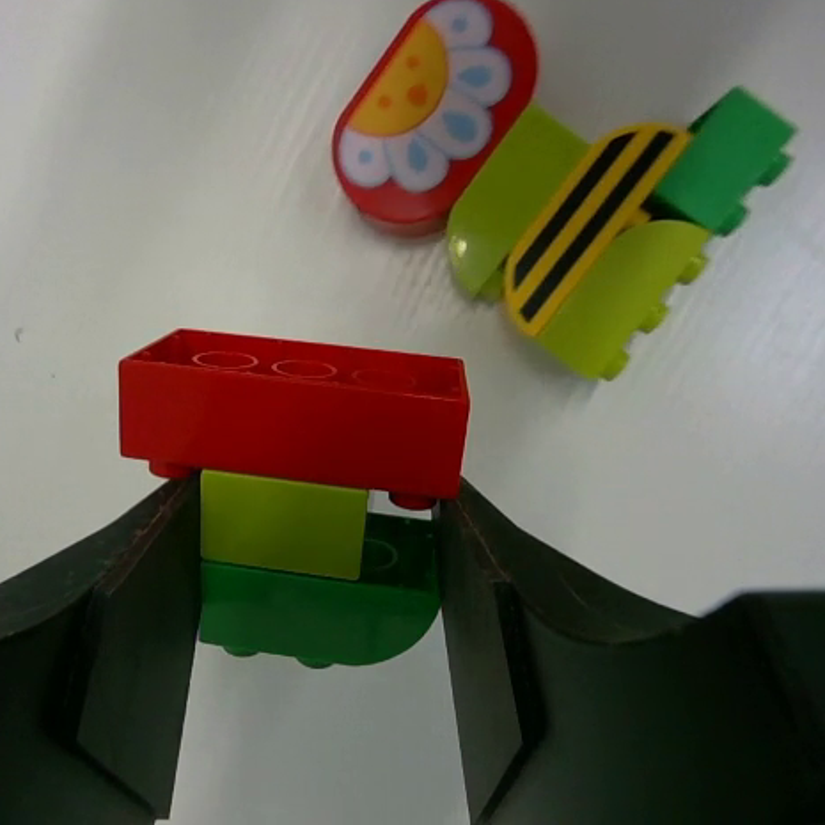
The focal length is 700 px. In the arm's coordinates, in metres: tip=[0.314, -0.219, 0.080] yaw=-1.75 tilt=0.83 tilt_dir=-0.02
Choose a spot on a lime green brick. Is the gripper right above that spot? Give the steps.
Lime green brick: at (281, 524)
Where the gripper would land: (321, 486)
Gap right in the image ≈ -0.003 m
Gap up in the image ≈ -0.005 m
Image right, in the arm's axes = (cos(yaw), sin(yaw)) = (cos(-1.75), sin(-1.75)) = (-0.178, -0.984)
Image up, in the arm's axes = (-sin(yaw), cos(yaw)) = (0.984, -0.178)
Move = gap right × image right + gap up × image up = -0.003 × (-0.178, -0.984) + (-0.005) × (0.984, -0.178) = (-0.004, 0.004) m
Goal = tip + move = (0.314, -0.219) + (-0.004, 0.004) = (0.310, -0.215) m
Length of the move = √((-0.004)² + 0.004²) = 0.006 m
Lined up (within 0.02 m)? 0.006 < 0.02, so yes
